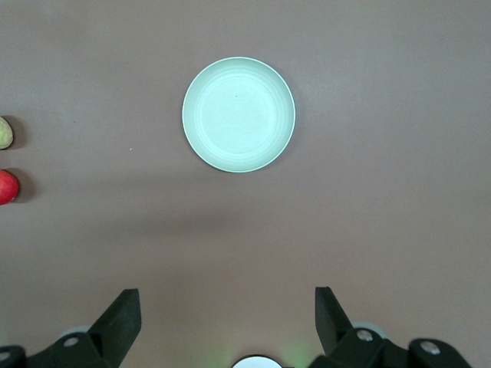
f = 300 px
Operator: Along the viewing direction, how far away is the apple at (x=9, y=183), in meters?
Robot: 0.603 m
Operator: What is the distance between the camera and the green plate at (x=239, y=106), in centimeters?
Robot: 60.7 cm
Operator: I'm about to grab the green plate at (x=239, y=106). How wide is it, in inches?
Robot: 8.9 in
